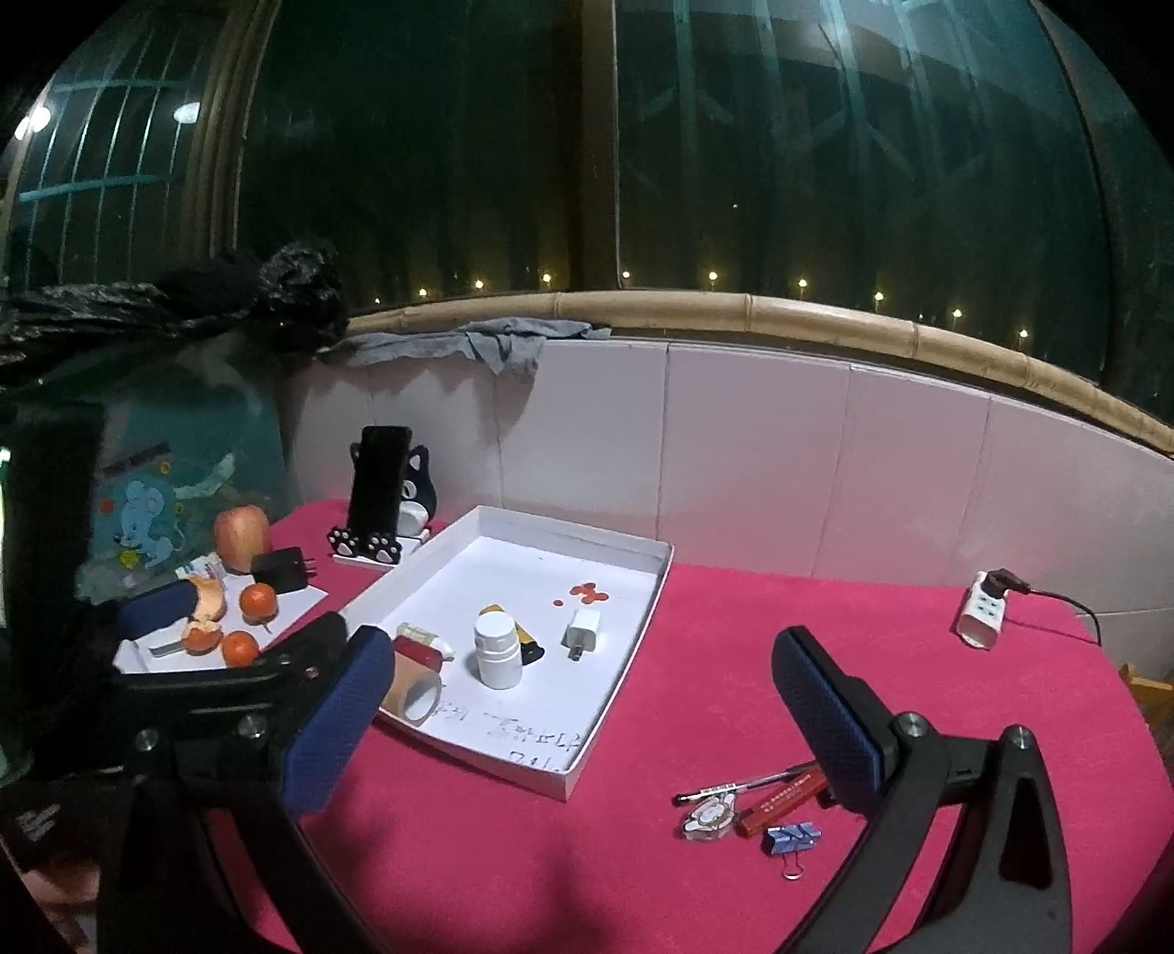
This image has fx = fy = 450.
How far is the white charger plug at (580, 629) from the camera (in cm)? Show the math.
Physical size ≈ 4.9 cm
Edges: (576, 660), (584, 607)
Size in the image = √((584 - 576)² + (660 - 607)²) = 54 px
Depth = focal length × physical size / size in the image = 450 × 4.9 / 54 = 40.8 cm
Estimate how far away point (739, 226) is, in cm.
54.5
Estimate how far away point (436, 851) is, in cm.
20.9
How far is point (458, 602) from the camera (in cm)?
45.1
